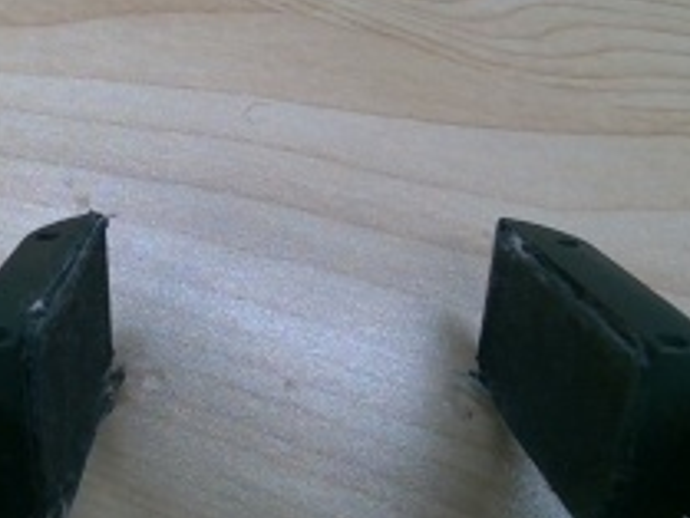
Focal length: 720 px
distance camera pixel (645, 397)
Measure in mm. 69
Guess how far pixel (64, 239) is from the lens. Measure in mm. 83
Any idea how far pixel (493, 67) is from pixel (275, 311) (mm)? 67
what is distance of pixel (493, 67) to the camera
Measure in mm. 143
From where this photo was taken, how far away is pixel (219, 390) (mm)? 104
